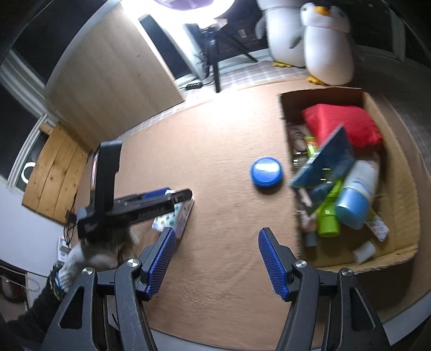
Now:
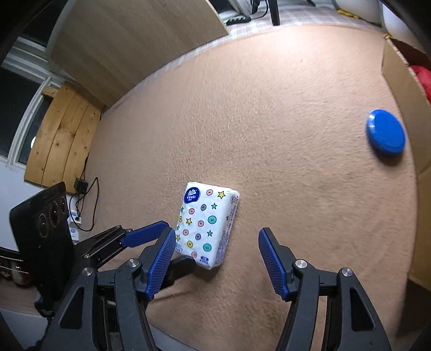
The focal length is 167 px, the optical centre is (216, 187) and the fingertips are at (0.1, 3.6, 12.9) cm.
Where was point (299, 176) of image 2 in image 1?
[205, 208]
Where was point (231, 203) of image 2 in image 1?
[178, 222]
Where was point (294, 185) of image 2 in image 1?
[202, 213]
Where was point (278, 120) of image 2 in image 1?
[198, 175]
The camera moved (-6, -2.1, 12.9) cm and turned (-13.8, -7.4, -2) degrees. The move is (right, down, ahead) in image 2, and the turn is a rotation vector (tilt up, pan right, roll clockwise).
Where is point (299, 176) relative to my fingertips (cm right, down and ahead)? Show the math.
In image 1: (205, 208)
Lens distortion: too large to triangulate
Depth ~ 14.2 cm
Right of the camera ~ 7.8 cm
Down from the camera ~ -1.0 cm
Offset = (right, down, depth) - fingertips = (7.8, -1.0, 14.2) - (0.1, 3.6, 12.9) = (7.7, -4.6, 1.3) cm
Between the fingers? no
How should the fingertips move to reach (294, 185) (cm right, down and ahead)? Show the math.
In image 1: (202, 213)
Lens distortion: too large to triangulate
Depth ~ 14.3 cm
Right of the camera ~ 7.3 cm
Down from the camera ~ -0.2 cm
Offset = (right, down, depth) - fingertips = (7.3, -0.2, 14.3) - (0.1, 3.6, 12.9) = (7.2, -3.8, 1.4) cm
Between the fingers? no
